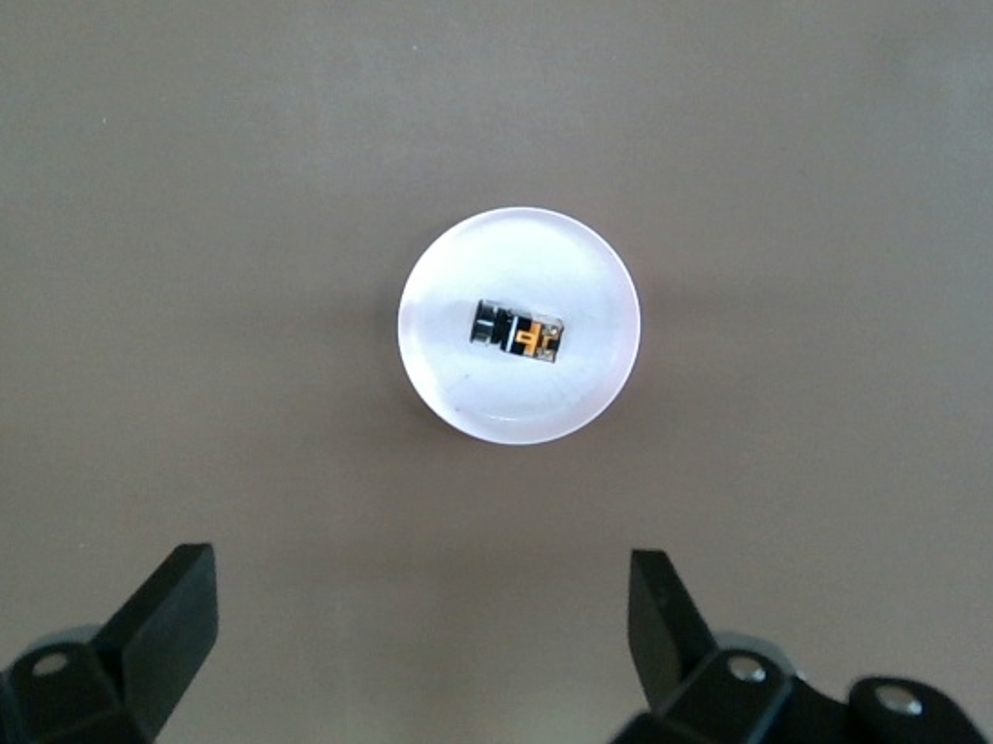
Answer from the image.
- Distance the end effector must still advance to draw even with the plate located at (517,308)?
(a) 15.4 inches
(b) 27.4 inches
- (a)
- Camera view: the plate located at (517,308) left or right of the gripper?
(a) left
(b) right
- (b)
